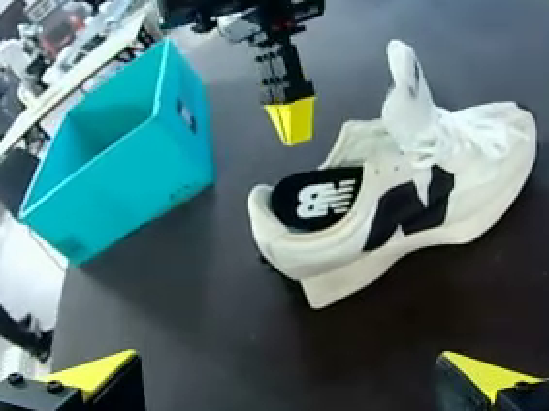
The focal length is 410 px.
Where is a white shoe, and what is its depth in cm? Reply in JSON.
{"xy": [443, 173], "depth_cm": 32.6}
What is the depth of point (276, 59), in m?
0.30
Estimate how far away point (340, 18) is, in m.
0.78
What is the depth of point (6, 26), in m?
4.92
